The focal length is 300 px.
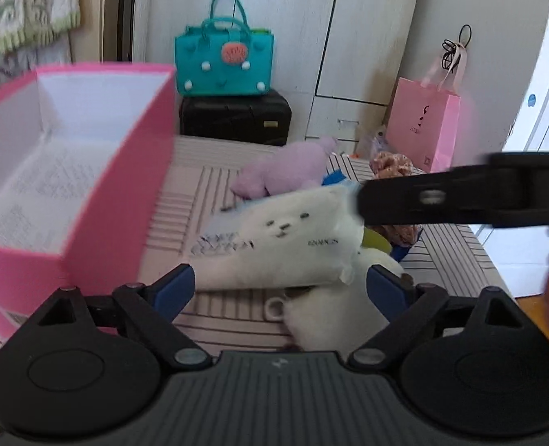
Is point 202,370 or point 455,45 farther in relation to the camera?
point 455,45

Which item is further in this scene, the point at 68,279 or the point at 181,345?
the point at 68,279

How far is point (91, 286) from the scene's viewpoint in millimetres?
126

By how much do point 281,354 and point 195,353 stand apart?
0.02m

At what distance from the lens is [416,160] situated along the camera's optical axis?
892 millimetres

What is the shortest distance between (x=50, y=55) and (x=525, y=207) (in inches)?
51.61

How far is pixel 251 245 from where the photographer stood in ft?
0.65

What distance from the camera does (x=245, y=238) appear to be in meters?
0.21

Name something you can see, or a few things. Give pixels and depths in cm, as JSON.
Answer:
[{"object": "white plush", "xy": [330, 313], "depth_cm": 16.8}, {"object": "pink box", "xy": [60, 174], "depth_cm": 28.4}, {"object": "lilac plush", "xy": [289, 170], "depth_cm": 29.1}]

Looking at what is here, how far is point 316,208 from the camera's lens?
0.640 ft

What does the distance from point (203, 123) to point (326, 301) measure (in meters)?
0.82

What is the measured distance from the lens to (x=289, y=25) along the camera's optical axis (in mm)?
906

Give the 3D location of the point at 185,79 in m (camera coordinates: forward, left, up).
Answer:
(0.817, 0.269, 0.426)

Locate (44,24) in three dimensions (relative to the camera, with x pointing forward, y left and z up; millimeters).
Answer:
(618, 771, 629)

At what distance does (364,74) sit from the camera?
1072 millimetres

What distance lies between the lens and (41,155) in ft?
0.98

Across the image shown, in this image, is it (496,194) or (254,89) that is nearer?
(496,194)

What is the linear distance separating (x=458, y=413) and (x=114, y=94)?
39.7 centimetres
